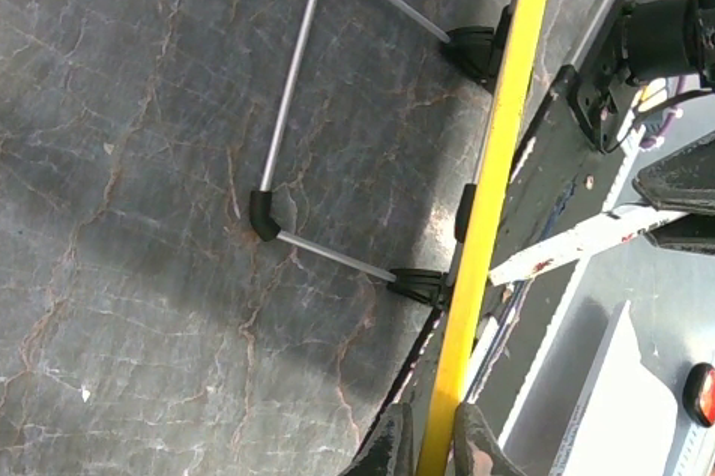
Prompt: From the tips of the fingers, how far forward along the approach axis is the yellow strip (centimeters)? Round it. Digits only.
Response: 7

